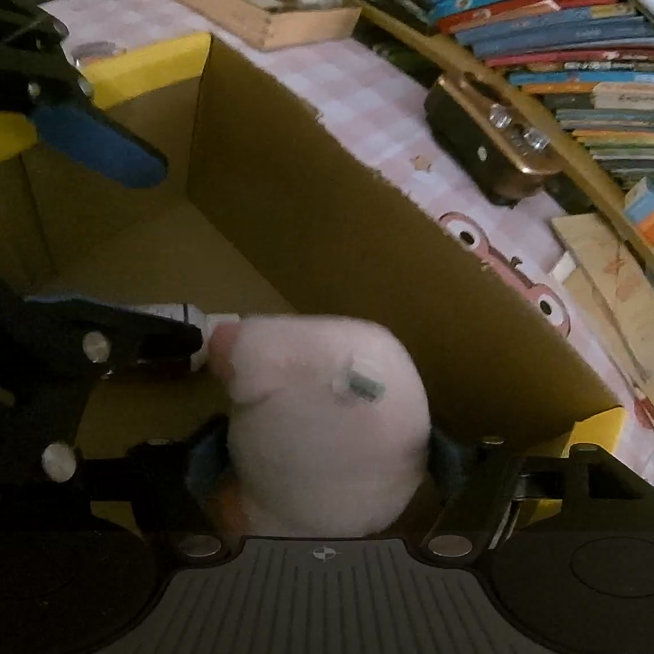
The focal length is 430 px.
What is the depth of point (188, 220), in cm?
24.5
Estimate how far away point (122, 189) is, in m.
0.198
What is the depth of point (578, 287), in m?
0.343
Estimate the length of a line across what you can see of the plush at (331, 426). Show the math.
Actual span: about 4.9 cm
Endpoints: (228, 426), (431, 426)
Apparent span = 431 - 228 = 203 px
